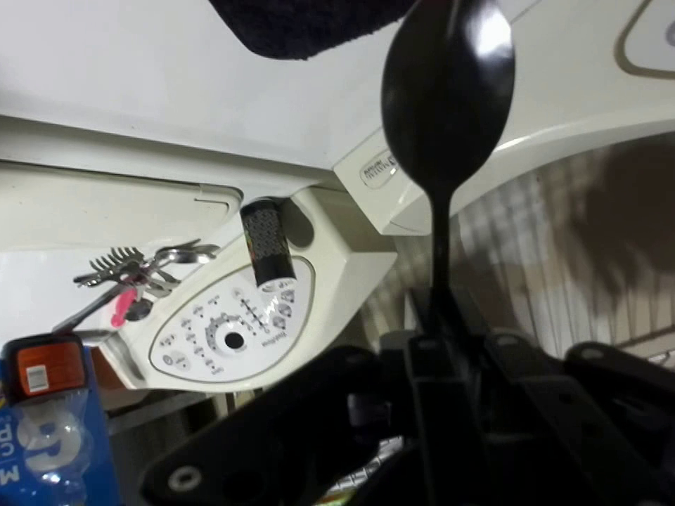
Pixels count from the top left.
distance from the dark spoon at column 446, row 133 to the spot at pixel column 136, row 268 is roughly 50.6 centimeters
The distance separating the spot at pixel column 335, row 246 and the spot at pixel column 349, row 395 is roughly 44.7 centimeters.
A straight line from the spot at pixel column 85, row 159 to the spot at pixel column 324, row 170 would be 22.7 centimeters long.
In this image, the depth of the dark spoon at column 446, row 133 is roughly 15.0 centimeters.
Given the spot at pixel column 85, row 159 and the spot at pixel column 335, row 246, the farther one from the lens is the spot at pixel column 335, row 246.
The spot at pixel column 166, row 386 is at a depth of 79.0 centimeters.
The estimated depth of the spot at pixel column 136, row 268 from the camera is 58.3 centimeters.
